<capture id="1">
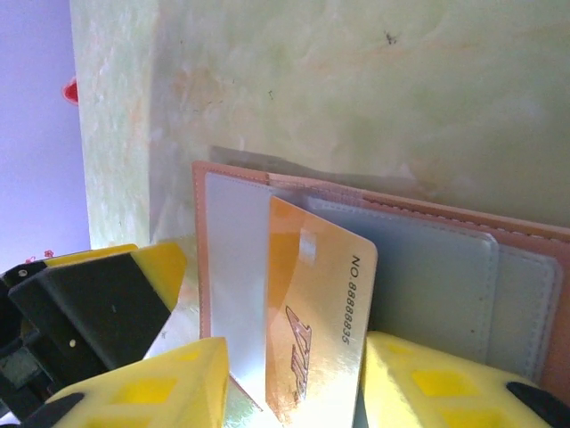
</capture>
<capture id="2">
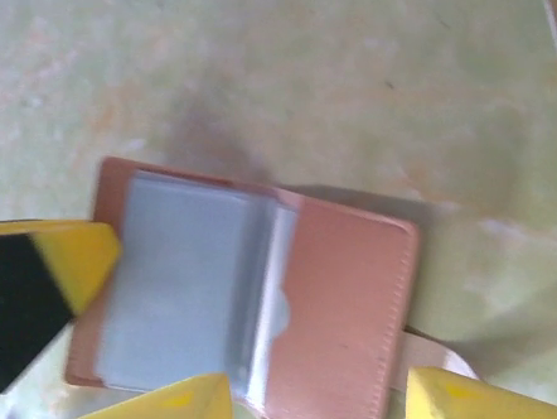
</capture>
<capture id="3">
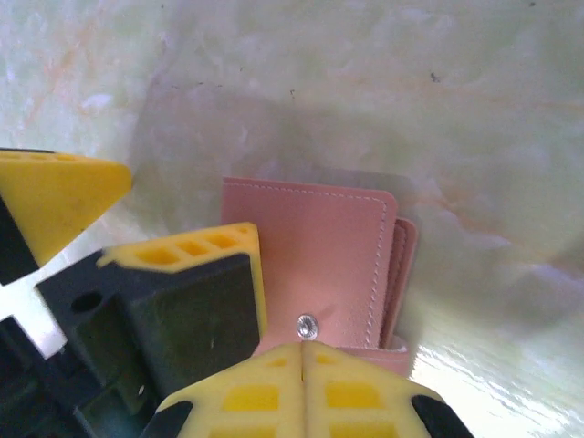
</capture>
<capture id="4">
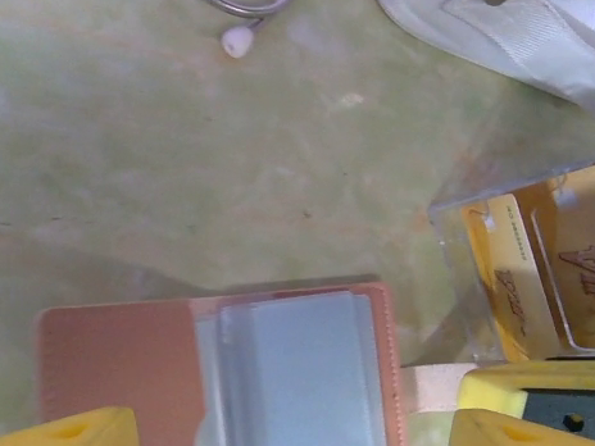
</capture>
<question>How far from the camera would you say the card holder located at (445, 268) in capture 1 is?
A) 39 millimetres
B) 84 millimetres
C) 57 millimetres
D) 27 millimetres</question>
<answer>B)</answer>
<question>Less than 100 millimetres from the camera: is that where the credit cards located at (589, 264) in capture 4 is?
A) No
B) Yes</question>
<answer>A)</answer>
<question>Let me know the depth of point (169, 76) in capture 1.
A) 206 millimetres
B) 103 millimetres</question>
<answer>A)</answer>
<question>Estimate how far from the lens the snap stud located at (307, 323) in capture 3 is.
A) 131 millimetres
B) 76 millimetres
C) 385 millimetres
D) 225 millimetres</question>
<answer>A)</answer>
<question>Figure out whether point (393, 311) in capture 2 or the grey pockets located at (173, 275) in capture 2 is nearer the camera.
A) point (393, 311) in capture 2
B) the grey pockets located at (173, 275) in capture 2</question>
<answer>A)</answer>
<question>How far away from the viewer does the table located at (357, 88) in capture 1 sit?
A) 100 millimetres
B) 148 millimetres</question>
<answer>A)</answer>
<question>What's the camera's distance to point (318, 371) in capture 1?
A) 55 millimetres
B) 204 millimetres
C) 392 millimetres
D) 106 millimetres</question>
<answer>D)</answer>
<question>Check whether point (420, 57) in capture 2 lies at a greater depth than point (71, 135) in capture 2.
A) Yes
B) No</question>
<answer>B)</answer>
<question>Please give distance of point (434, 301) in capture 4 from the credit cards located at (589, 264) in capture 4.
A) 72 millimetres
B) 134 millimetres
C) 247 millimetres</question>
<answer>A)</answer>
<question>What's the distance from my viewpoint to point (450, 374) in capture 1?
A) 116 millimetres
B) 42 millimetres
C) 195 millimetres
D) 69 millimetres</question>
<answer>D)</answer>
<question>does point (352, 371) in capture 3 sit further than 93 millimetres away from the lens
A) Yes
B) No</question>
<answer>B)</answer>
